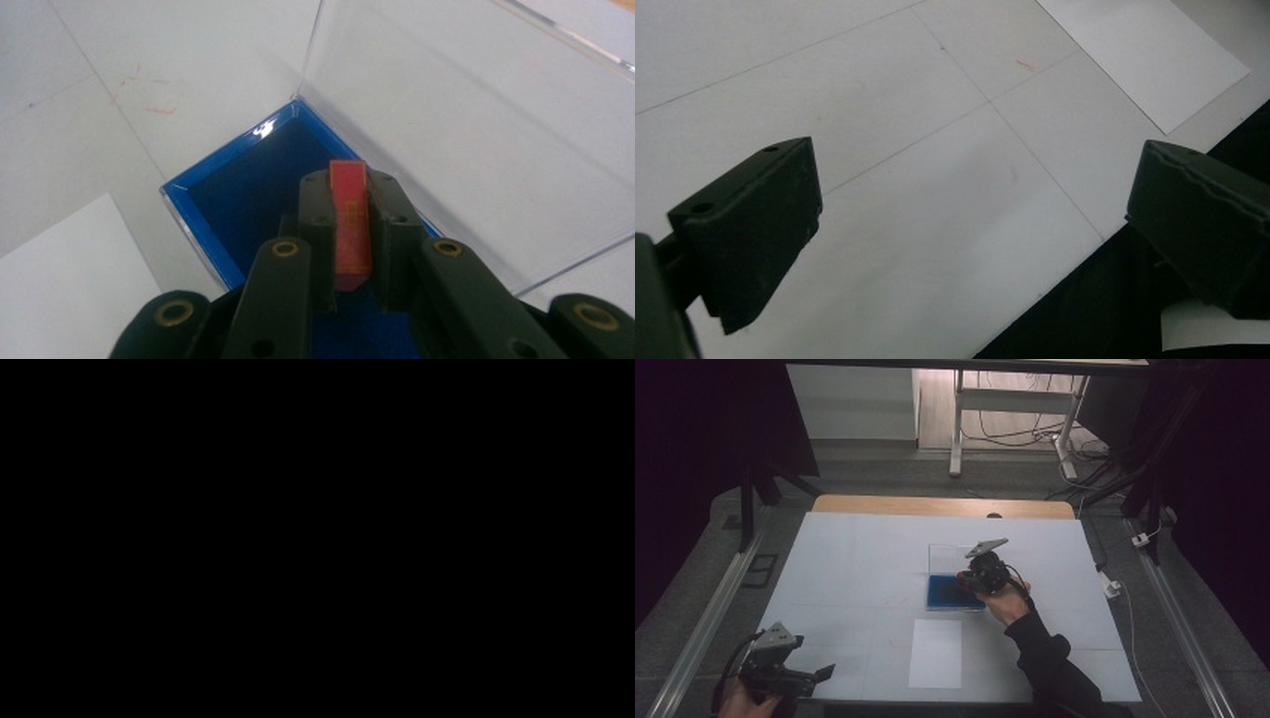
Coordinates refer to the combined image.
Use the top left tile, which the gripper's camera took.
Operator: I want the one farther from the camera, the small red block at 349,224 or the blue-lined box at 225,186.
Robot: the blue-lined box
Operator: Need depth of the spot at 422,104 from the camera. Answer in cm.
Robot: 19.0 centimetres
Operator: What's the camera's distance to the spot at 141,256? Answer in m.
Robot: 0.156 metres
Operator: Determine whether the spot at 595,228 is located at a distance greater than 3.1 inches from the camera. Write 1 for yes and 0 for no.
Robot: 1
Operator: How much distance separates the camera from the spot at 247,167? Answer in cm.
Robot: 15.8 centimetres
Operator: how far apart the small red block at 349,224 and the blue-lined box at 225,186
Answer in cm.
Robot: 8.3 centimetres
